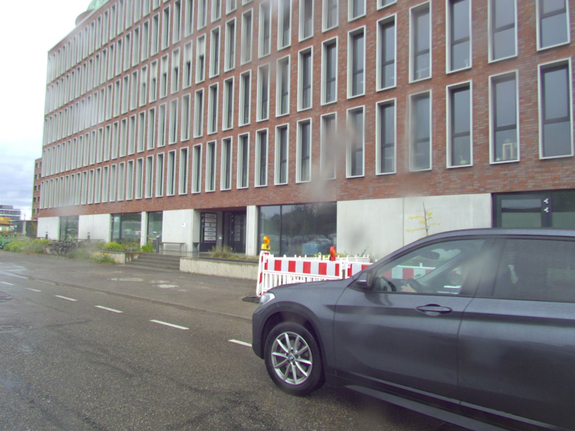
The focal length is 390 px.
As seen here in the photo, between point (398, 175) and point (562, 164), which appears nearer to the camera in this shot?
point (562, 164)

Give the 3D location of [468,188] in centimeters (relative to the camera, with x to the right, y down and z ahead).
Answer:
(619, -91, 1400)

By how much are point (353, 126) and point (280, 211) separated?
22.3 feet

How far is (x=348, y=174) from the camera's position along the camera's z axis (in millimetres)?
16912

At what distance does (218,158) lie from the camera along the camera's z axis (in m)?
22.3

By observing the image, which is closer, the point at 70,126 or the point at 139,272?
the point at 139,272

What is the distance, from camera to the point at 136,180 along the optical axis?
27.9 metres

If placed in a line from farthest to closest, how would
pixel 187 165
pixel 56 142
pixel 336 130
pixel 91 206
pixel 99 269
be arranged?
pixel 56 142 → pixel 91 206 → pixel 187 165 → pixel 336 130 → pixel 99 269

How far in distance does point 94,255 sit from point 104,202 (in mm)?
10871

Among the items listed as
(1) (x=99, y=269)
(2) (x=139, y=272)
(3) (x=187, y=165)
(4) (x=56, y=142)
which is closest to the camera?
(2) (x=139, y=272)

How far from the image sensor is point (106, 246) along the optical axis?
80.5 ft

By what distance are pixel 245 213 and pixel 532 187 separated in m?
15.2

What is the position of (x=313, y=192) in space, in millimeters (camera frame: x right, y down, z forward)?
(1157, -1028, 18041)

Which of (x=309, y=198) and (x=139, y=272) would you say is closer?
(x=139, y=272)

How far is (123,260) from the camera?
66.2ft

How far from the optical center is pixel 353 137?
17.2 m

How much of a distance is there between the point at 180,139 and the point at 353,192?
43.1 ft

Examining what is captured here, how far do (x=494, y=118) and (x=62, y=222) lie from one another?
3791 centimetres

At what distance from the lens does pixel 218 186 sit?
72.9 ft

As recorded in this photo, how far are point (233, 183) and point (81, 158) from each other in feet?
68.5

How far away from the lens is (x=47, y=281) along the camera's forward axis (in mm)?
12349

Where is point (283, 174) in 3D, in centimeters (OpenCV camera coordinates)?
(-25, -206, 2013)

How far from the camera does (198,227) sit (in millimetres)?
23822
